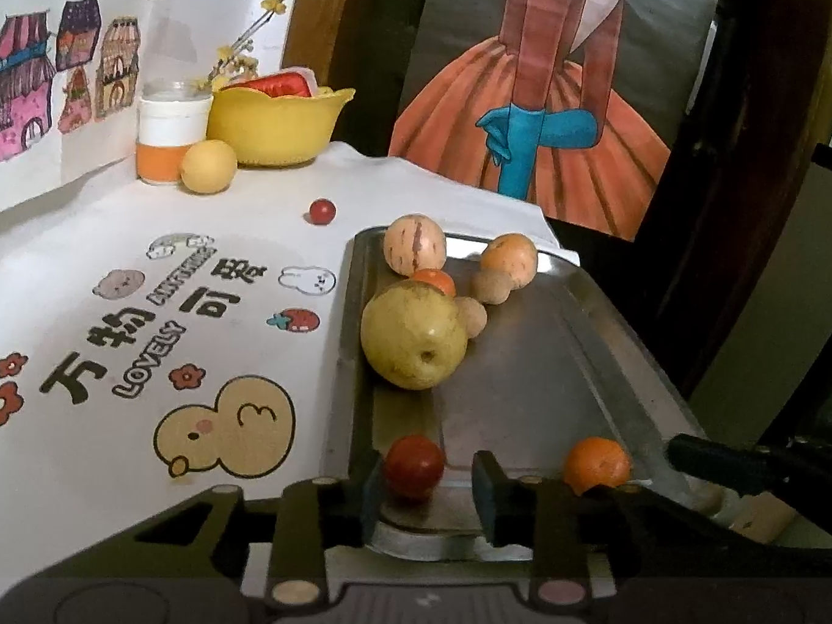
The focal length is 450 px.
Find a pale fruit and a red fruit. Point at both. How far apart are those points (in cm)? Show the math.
Pale fruit: pixel (412, 331), depth: about 20.5 cm
Red fruit: pixel (412, 463), depth: about 17.1 cm
Gap across the image: about 5.2 cm
Depth gap = 20.5 - 17.1 = 3.4 cm
Total distance = sqrt(gap across the image^2 + depth gap^2) = sqrt(5.2^2 + 3.4^2) = 6.2 cm
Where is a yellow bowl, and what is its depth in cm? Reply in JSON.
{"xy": [283, 130], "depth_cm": 45.5}
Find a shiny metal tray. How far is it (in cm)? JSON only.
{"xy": [554, 370], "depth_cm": 27.9}
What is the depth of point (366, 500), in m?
0.106
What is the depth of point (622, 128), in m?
0.820
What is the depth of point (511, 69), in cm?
75.8
